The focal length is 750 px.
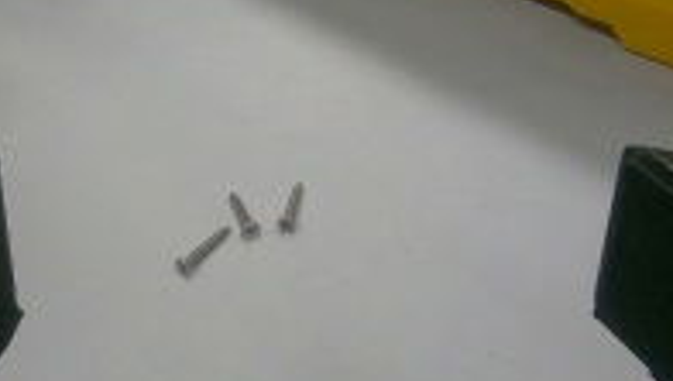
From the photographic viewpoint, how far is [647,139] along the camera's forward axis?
0.279 meters

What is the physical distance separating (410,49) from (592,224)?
0.123m

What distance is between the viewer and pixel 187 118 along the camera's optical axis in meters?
0.312

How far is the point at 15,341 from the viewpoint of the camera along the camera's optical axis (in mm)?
232

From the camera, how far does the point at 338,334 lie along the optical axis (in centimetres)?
22.5

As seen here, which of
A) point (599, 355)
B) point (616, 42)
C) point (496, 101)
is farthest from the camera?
point (616, 42)

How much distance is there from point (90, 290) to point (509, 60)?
19.4 centimetres

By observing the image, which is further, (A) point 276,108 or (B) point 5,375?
(A) point 276,108

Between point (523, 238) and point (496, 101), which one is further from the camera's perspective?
point (496, 101)

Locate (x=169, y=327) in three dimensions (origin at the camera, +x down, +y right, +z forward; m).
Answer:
(0.043, -0.053, 0.231)

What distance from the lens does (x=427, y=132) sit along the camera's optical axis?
292 millimetres

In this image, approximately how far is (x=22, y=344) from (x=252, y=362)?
3.04 inches

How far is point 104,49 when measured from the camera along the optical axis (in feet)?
1.183

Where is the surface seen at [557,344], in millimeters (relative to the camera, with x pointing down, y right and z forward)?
(43, 61, 216)

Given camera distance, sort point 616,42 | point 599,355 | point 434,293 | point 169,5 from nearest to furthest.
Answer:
point 599,355
point 434,293
point 616,42
point 169,5

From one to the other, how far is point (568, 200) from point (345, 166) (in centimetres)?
7.8

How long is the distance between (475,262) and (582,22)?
0.148 m

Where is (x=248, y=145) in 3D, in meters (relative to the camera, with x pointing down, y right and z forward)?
(-0.018, -0.035, 0.295)

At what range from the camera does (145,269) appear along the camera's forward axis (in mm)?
251

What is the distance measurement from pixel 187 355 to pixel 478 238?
10.1cm

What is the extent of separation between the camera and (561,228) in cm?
24.9

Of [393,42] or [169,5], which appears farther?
[169,5]

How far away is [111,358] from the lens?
224 mm
